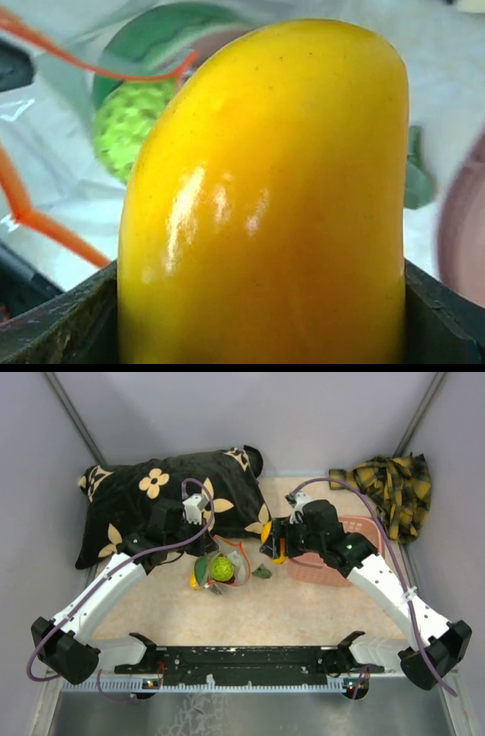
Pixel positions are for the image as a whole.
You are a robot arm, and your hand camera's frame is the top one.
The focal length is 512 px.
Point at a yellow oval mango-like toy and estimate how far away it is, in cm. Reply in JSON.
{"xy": [262, 247], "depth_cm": 9.2}
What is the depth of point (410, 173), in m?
0.37
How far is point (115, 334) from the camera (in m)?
0.10
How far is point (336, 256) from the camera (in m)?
0.10
